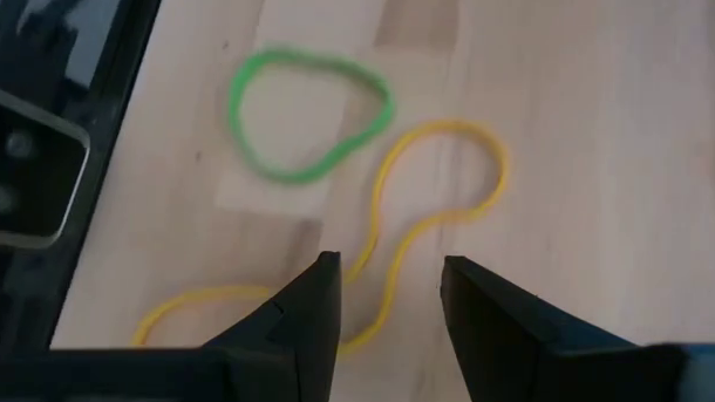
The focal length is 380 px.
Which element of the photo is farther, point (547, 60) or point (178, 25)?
point (178, 25)

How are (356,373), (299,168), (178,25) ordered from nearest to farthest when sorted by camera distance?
(356,373), (299,168), (178,25)

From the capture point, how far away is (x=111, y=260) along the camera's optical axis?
14.3cm

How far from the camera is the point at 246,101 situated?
0.495 feet

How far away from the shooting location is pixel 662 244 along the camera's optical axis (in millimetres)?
112

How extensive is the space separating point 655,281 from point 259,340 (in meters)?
0.114

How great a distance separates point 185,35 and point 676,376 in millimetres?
189

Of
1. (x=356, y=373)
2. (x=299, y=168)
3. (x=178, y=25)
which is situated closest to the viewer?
(x=356, y=373)

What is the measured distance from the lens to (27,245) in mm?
127

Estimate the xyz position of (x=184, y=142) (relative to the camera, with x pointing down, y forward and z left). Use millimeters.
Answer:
(-23, 151, 69)

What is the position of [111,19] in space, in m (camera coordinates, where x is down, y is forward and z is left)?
(-0.081, 0.168, 0.109)

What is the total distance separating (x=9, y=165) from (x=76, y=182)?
0.074ft

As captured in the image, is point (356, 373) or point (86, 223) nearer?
point (356, 373)

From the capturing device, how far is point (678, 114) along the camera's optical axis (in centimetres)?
12.1

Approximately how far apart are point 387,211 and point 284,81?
0.068 meters

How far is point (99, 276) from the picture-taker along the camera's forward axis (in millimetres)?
142

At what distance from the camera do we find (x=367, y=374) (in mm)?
117

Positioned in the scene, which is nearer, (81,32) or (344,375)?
(344,375)

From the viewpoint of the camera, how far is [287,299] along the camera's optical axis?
0.247ft

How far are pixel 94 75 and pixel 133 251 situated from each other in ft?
0.253

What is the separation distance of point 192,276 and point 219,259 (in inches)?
0.45

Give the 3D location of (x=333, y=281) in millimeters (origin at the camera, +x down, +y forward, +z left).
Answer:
(19, 88, 5)

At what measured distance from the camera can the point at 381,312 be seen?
121 mm
